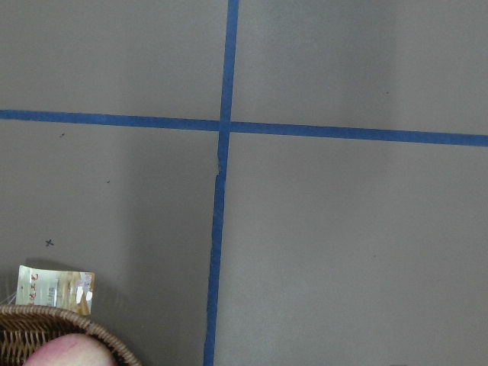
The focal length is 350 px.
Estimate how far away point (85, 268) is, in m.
0.344
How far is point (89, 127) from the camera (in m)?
0.343
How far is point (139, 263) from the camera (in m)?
0.340
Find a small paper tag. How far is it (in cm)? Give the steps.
Pixel: (56, 287)
Edges: (17, 285), (92, 294)
Apparent span = √((92 - 17)² + (294 - 285)²) = 76 px
True span ≈ 7.2 cm
Depth = focal length · true span / apparent span = 350 · 7.2 / 76 = 33.2 cm
